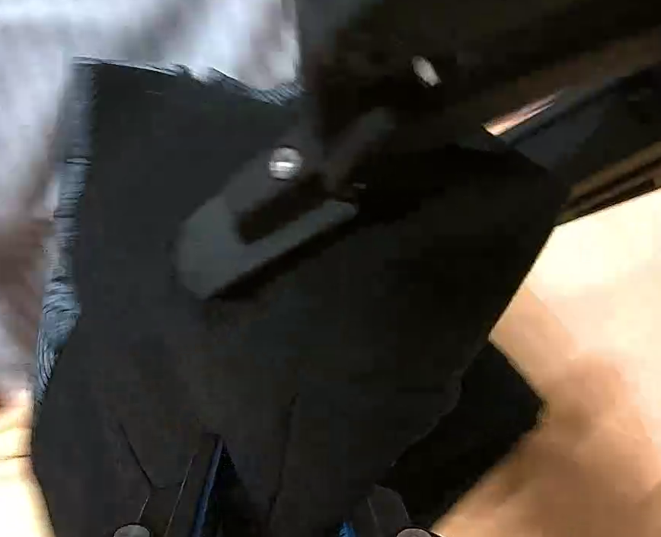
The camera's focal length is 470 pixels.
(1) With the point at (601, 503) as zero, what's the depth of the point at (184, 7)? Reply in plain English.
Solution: 2.1 inches more distance.
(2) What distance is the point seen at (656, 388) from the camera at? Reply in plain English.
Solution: Approximately 8.7 inches.
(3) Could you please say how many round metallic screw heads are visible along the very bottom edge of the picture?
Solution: Two
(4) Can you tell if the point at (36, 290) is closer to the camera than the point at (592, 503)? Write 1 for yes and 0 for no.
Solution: 0
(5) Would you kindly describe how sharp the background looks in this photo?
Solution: The background is quite blurry, with little clear detail.
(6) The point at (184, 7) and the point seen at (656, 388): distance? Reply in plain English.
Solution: I'd say 13.9 inches.
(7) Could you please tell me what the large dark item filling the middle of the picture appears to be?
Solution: A piece of black fabric
